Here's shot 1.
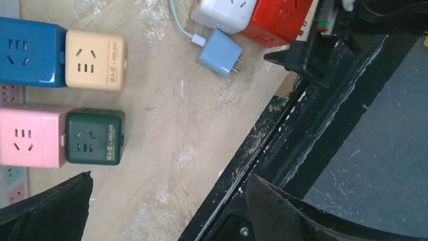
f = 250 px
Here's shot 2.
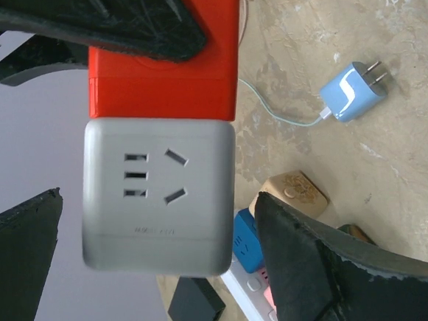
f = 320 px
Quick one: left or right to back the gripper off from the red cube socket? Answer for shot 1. Left
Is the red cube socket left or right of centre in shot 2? Left
